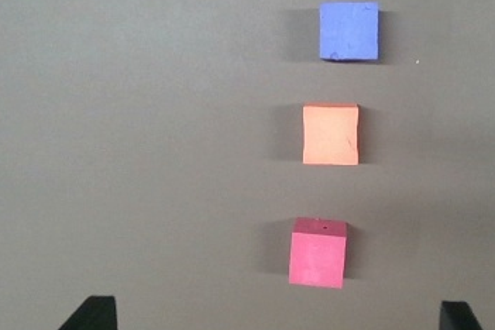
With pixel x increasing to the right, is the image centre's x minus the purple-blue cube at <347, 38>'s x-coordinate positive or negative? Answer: negative
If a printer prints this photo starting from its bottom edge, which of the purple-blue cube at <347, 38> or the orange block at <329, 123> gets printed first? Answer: the orange block
